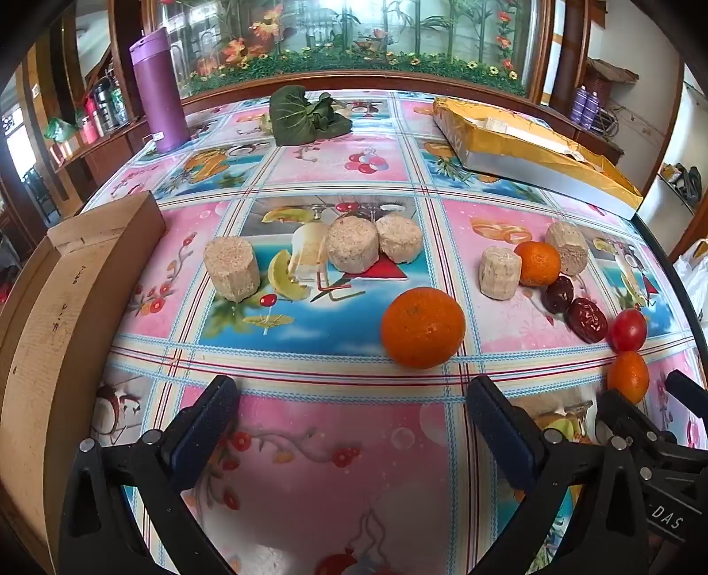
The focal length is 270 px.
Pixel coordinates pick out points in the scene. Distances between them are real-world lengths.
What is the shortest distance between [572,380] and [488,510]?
0.084 meters

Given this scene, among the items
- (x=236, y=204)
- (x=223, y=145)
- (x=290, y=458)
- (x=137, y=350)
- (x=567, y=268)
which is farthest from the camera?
(x=223, y=145)

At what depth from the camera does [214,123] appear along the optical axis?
1.191ft

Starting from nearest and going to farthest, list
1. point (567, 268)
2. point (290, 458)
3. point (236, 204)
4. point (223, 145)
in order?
point (290, 458)
point (567, 268)
point (236, 204)
point (223, 145)

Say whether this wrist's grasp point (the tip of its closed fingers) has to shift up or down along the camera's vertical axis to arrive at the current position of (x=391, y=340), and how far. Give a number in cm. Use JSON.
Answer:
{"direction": "up", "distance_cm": 1.8}

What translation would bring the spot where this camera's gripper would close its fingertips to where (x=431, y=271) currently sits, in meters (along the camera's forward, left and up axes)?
(0.022, -0.046, 0.050)

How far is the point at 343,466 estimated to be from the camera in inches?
3.65

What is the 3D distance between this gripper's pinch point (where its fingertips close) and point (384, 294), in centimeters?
4.2

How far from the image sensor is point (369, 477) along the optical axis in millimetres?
90

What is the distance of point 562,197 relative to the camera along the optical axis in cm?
22.3

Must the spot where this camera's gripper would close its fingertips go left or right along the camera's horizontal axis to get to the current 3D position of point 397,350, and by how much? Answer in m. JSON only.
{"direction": "right", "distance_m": 0.018}

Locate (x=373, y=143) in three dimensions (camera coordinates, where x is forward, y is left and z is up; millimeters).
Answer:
(264, -23, 169)

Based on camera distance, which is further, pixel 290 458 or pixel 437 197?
pixel 437 197

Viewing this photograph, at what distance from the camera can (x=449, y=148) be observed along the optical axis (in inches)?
10.52

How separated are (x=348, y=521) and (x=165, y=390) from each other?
105 millimetres

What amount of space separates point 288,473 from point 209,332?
0.268 feet

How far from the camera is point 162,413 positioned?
101 millimetres

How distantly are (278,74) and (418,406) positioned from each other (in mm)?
1319

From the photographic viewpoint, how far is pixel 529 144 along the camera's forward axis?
184 mm

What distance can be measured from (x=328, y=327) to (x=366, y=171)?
15.6 centimetres

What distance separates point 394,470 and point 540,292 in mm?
136

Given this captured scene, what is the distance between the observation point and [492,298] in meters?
0.141

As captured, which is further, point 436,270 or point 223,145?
point 223,145

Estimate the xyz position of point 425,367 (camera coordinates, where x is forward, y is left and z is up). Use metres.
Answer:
(0.107, -0.030, -0.029)

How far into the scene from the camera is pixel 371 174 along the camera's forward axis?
0.217m

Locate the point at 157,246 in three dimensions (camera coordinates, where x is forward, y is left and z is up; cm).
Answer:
(17.3, 15.6, 4.1)

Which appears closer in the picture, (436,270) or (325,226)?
(436,270)
